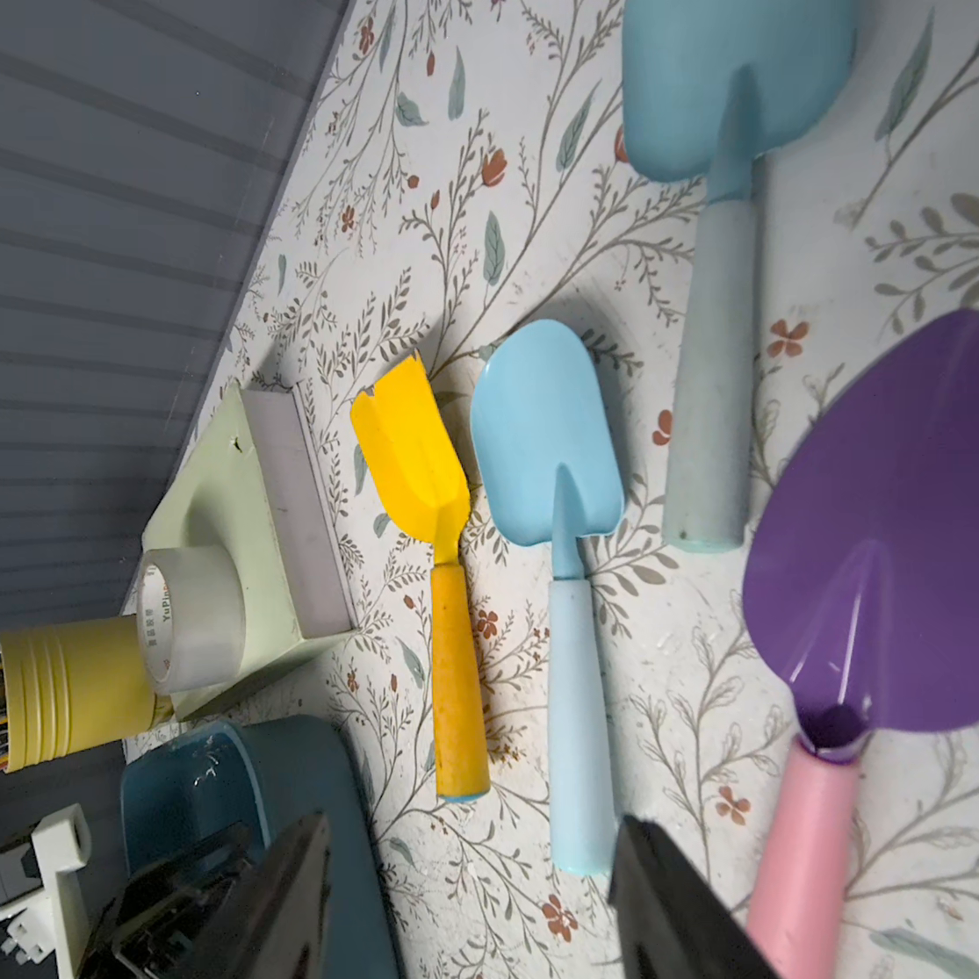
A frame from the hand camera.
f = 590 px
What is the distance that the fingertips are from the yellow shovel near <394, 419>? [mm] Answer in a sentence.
The gap between the jaw tips and the yellow shovel near <394, 419> is about 245 millimetres.

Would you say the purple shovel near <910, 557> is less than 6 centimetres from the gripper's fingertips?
No

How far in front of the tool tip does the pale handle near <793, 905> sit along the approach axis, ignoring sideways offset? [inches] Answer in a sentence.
Depth-wise, along the approach, the pale handle near <793, 905> lies in front of the fingers by 1.7 inches.

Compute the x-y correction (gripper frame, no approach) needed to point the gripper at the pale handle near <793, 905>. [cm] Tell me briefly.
Shift 9.0 centimetres to the right and 8.1 centimetres down.

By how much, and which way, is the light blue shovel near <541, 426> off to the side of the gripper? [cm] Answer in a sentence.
The horizontal offset in the image from the tool tip to the light blue shovel near <541, 426> is 2.5 centimetres to the right.

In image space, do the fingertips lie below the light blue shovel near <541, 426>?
Yes.

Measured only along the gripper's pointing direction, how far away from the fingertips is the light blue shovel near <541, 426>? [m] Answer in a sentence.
Projected onto the approach axis, the distance from the fingertips to the light blue shovel near <541, 426> comes to 0.177 metres.

